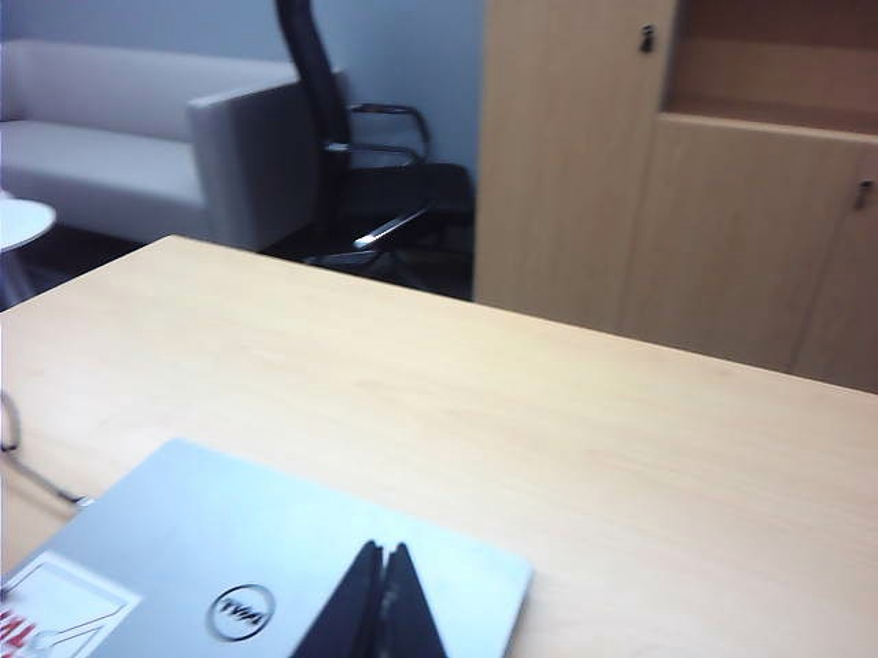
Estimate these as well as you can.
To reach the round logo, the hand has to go left.
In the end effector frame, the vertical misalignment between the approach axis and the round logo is 282 mm down.
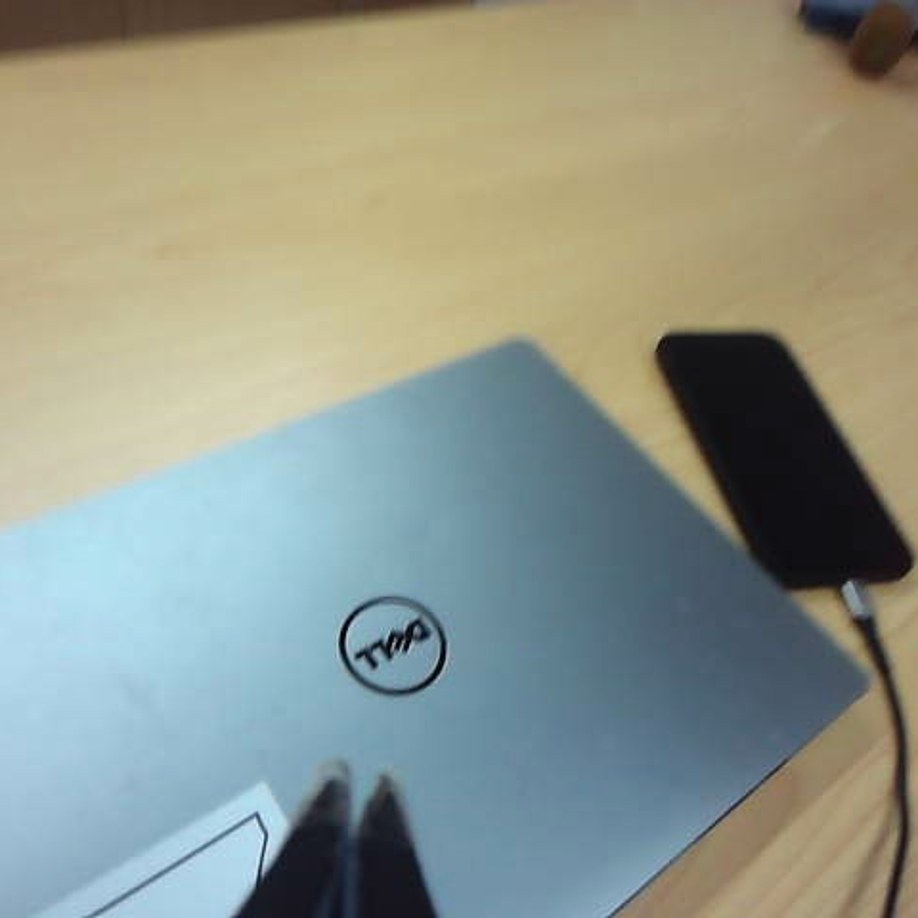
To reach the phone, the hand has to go right.
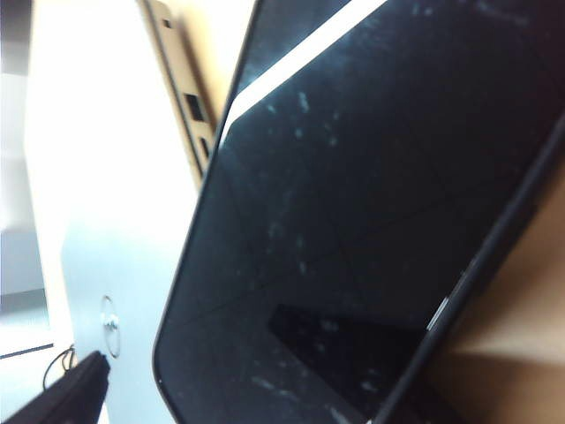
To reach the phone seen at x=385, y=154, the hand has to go right.
